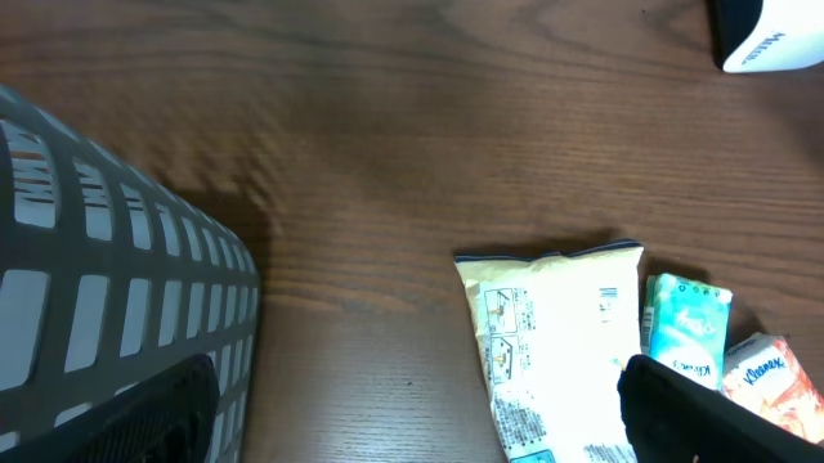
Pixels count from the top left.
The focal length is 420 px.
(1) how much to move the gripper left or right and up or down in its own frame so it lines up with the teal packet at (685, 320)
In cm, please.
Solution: Right by 19.2 cm, down by 11.4 cm.
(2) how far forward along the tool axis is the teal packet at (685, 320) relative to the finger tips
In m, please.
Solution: 0.166 m.
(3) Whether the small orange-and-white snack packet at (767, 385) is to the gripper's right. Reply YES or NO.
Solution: YES.
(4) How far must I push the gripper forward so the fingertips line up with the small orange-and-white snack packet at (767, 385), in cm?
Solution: 14.3 cm.
